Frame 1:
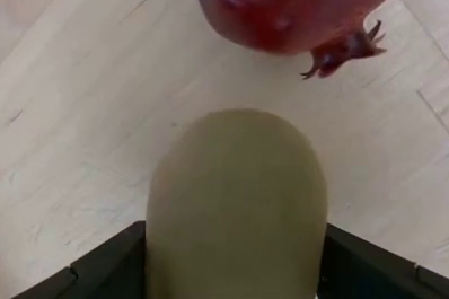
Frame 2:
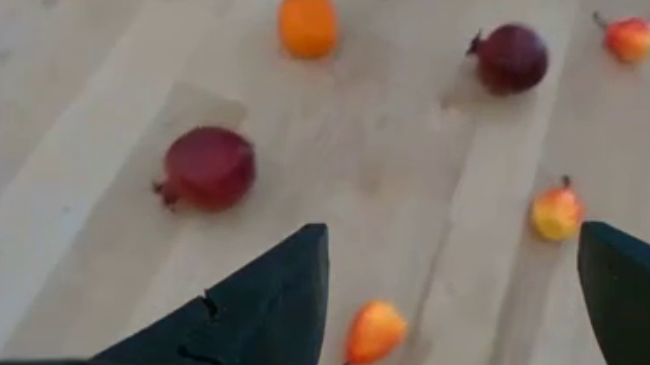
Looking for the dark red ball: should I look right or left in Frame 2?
Left
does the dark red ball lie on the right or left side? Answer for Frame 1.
Right
